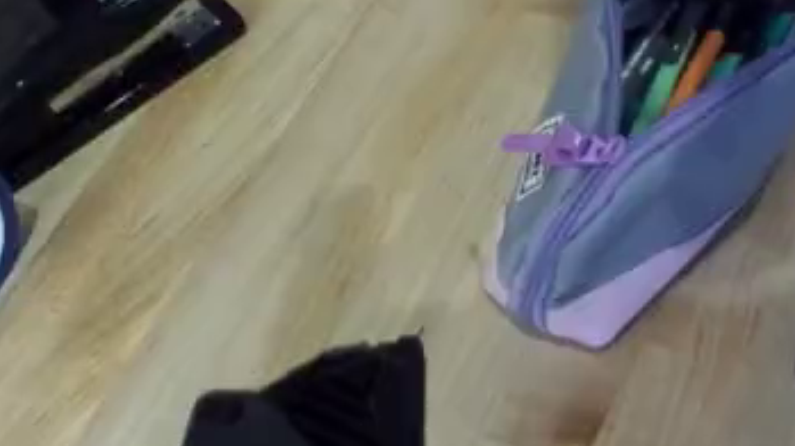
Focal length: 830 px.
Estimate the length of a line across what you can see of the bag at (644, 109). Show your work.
Real span ≈ 10.4 cm
Opposite edges: (561, 66), (770, 174)
Apparent span = √((770 - 561)² + (174 - 66)²) = 235 px
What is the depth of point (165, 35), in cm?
49.4
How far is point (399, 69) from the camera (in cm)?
48.0
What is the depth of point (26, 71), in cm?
45.4
